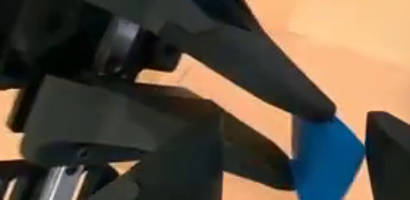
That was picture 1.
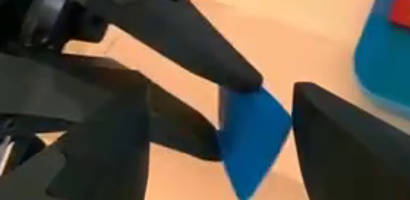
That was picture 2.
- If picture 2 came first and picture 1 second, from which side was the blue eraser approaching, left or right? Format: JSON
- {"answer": "left"}
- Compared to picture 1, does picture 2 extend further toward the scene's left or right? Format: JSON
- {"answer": "right"}
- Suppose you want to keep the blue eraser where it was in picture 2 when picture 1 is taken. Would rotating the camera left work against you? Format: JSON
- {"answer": "yes"}
